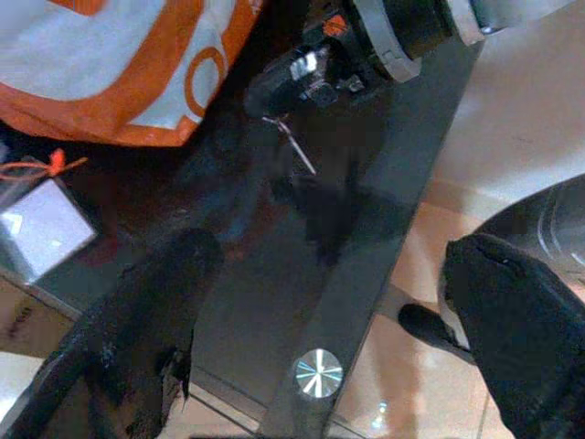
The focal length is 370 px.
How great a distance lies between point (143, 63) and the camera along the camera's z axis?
258 mm

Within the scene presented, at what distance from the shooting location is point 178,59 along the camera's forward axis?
27.9cm

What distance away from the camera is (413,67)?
0.193m

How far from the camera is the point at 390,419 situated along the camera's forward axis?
0.698 m

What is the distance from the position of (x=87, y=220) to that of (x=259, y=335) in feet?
0.541

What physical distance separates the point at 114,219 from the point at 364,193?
0.194m

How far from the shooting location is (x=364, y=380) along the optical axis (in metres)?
0.732

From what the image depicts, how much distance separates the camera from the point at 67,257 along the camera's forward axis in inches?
10.88

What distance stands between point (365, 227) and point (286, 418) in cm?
13.3

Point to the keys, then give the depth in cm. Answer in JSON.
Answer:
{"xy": [294, 144], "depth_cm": 30.0}

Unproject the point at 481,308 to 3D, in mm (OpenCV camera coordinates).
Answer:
(43, 21, 87)

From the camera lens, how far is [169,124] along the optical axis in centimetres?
30.4

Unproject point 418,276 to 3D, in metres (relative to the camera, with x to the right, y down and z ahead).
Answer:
(0.262, 0.122, 0.814)

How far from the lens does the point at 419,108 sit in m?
0.305

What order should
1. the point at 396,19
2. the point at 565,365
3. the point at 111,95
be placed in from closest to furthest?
1. the point at 565,365
2. the point at 396,19
3. the point at 111,95

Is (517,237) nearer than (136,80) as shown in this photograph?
No

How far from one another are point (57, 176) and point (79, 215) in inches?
1.96

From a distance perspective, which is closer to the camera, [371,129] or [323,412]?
[323,412]
